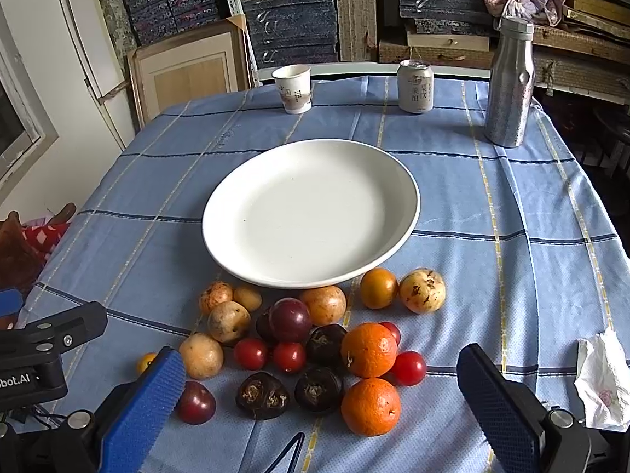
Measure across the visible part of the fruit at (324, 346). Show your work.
True size ~ 3.8 cm
Edge pixels: (320, 365), (329, 324)
Size in pixels = sqrt((329 - 320)**2 + (365 - 324)**2) = 42 px
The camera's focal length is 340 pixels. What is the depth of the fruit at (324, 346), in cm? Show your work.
Depth = focal length * true size / size in pixels = 340 * 3.8 / 42 = 30.8 cm
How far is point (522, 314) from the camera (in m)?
0.284
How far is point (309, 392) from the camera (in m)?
0.261
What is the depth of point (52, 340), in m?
0.100
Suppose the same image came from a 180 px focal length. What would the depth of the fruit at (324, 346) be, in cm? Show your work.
Depth = focal length * true size / size in pixels = 180 * 3.8 / 42 = 16.3 cm
